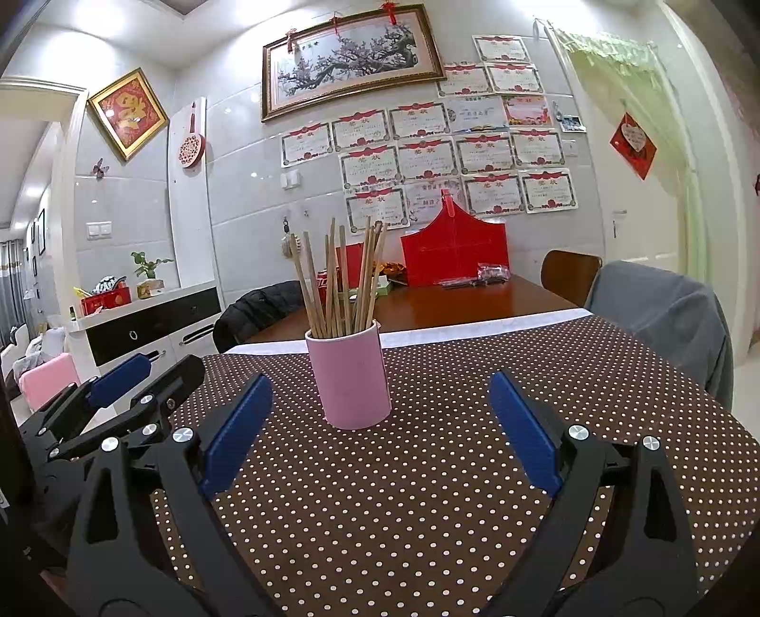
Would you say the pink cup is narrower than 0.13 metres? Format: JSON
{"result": true}
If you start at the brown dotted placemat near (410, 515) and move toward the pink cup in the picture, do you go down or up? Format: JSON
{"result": "up"}
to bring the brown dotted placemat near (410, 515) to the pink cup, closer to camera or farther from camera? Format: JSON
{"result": "farther"}
